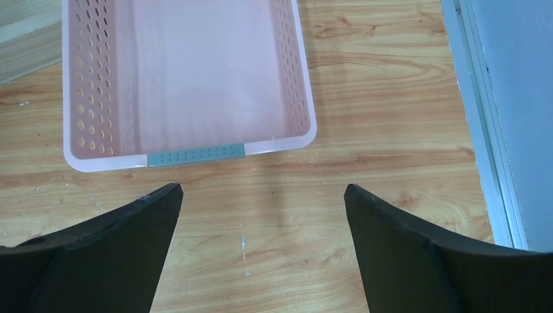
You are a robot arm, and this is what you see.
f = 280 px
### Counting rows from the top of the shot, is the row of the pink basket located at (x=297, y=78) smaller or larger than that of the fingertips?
Smaller

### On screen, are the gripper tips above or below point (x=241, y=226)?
Above

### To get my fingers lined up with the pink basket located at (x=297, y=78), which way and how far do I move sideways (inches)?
1.1 inches to the right

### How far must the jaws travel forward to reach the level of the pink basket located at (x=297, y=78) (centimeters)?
Approximately 15.0 centimeters

